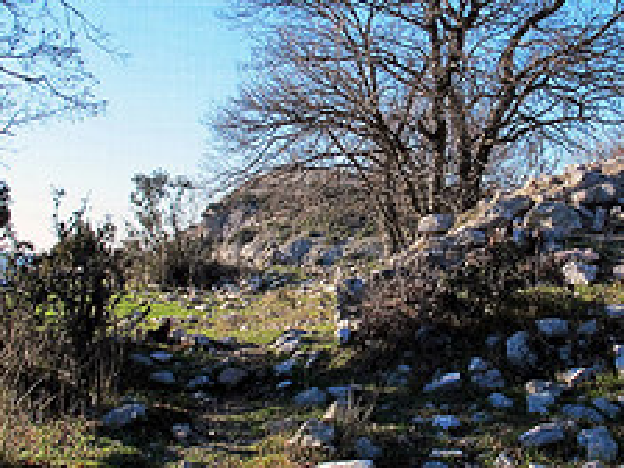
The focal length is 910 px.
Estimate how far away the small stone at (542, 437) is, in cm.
542.8
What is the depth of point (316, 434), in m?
5.582
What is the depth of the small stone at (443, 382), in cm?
660.2
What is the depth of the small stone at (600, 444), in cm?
531.6
